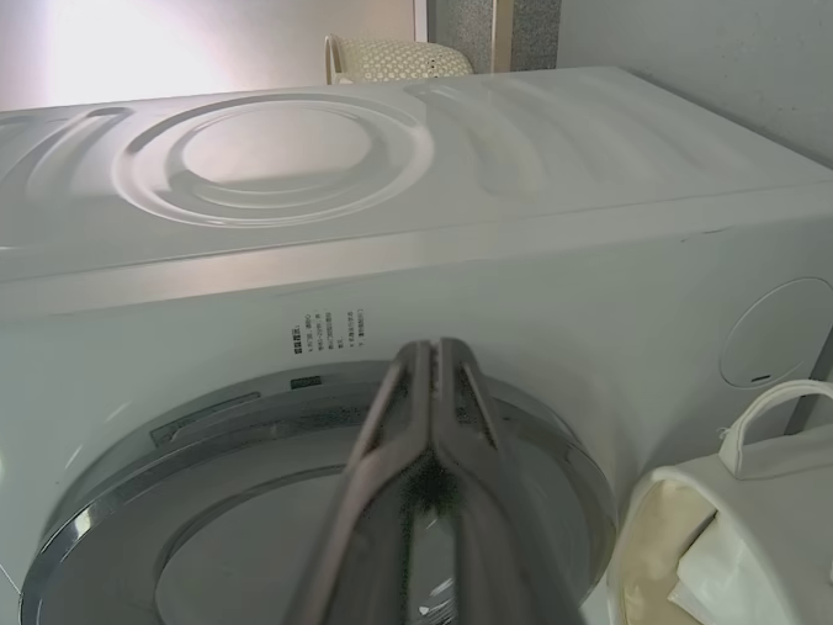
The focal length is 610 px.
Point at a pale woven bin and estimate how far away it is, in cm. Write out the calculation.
Position in the image: (359, 58)
Edge pixels: (325, 59), (465, 59)
Size in pixels = 465 − 325 = 140 px
Actual size ≈ 23.8 cm
Depth = focal length × actual size / size in pixels = 610 × 23.8 / 140 = 103.7 cm
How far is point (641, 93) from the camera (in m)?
0.704
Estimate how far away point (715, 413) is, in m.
0.542
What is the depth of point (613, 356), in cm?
47.8
